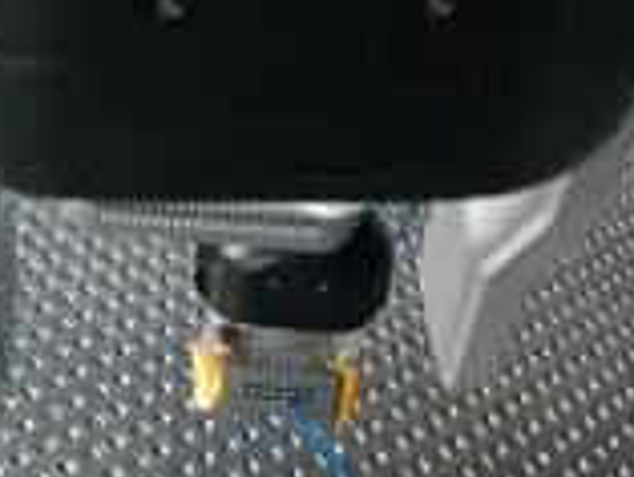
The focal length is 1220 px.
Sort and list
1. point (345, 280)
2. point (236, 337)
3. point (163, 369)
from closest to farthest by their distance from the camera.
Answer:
1. point (345, 280)
2. point (236, 337)
3. point (163, 369)

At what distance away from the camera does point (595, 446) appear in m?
0.612

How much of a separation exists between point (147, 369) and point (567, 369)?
22.6 cm

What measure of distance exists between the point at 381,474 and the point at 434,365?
89mm

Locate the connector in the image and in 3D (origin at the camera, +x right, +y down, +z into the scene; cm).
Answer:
(276, 386), at (-1.5, 5.7, 47.5)

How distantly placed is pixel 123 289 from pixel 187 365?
0.194 feet

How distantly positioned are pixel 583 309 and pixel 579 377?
0.064 metres

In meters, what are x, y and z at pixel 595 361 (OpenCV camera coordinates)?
(0.144, 0.065, 0.670)

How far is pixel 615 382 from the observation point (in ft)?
2.165

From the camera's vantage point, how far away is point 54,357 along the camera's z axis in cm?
55.1

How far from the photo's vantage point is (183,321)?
1.962ft

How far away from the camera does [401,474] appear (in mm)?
557

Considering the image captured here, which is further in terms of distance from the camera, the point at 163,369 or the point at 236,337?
the point at 163,369

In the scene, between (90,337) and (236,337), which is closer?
(236,337)

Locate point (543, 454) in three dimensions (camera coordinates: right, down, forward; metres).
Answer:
(0.105, 0.102, 0.597)

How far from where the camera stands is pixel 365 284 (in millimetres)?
448

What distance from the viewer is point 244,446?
53.9cm

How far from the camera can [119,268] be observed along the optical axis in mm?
616
